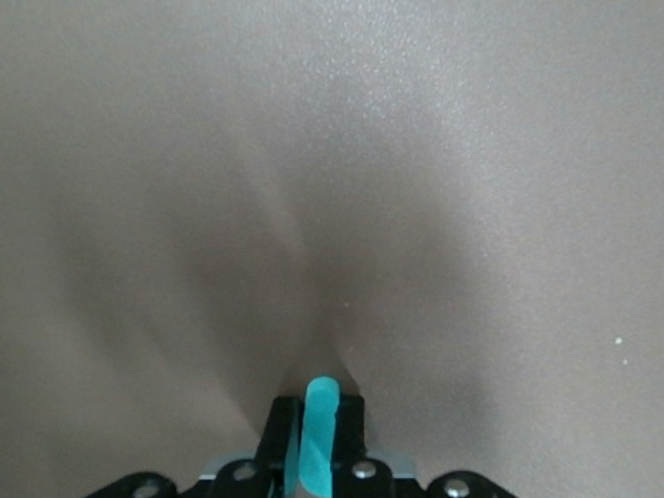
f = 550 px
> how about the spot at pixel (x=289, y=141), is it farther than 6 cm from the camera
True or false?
True
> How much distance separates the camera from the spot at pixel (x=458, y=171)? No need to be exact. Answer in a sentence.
The camera sees the spot at pixel (x=458, y=171) at a depth of 15 cm.
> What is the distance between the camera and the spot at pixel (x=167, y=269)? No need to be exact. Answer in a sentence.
From the viewpoint of this photo, the spot at pixel (x=167, y=269) is 15 cm away.
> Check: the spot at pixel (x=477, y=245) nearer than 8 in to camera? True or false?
True
